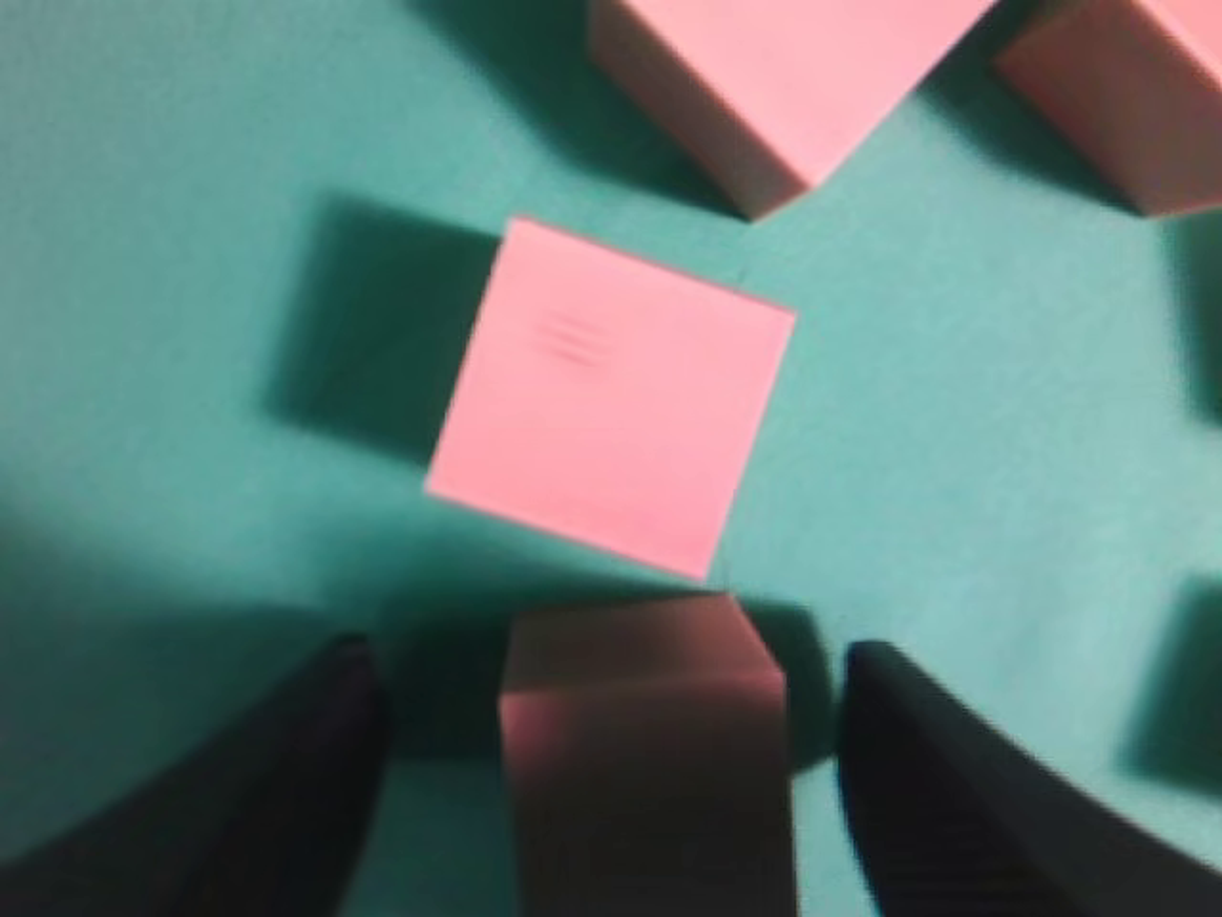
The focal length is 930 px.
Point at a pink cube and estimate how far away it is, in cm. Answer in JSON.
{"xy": [617, 377], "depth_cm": 9.4}
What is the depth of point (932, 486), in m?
0.13
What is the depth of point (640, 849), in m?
0.10
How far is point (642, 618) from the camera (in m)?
0.12
